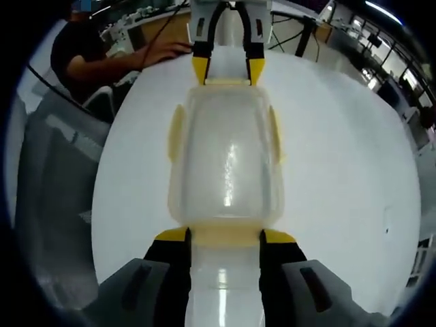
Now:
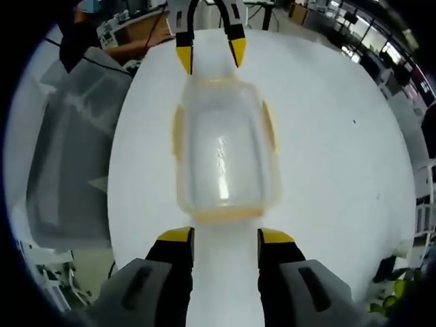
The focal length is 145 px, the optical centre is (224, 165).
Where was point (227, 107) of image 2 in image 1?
[241, 258]
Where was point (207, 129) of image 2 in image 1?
[206, 287]
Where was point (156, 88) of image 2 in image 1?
[131, 177]
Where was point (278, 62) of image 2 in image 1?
[332, 138]
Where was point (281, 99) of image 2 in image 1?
[322, 233]
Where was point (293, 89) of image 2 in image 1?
[342, 206]
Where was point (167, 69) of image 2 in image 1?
[151, 133]
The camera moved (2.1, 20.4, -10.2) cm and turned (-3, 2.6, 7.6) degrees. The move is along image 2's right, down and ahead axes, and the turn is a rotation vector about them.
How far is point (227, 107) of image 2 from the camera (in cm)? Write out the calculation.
Match in image 1: (241, 258)
Lens distortion: too large to triangulate
Depth ~ 25.0 cm
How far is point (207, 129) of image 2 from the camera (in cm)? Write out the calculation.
Match in image 1: (206, 287)
Lens distortion: too large to triangulate
Depth ~ 23.7 cm
